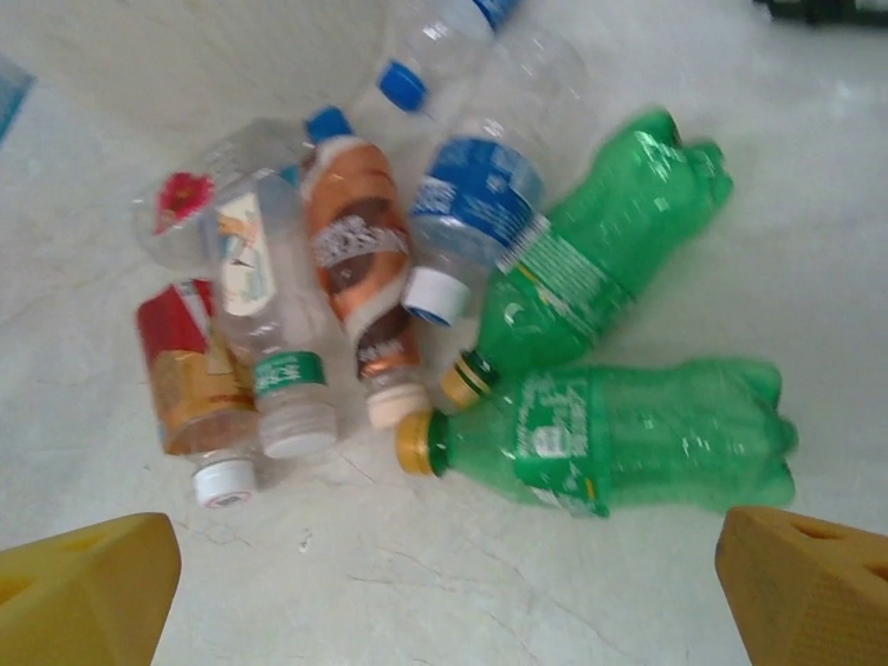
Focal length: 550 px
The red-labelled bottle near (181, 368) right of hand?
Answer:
no
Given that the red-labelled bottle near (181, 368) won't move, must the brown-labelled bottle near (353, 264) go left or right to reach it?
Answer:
left
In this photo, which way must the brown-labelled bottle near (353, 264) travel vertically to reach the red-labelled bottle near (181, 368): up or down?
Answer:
down
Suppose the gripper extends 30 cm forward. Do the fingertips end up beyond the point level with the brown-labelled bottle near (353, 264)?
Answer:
yes
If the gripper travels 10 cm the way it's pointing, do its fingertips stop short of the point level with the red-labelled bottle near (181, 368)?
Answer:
yes
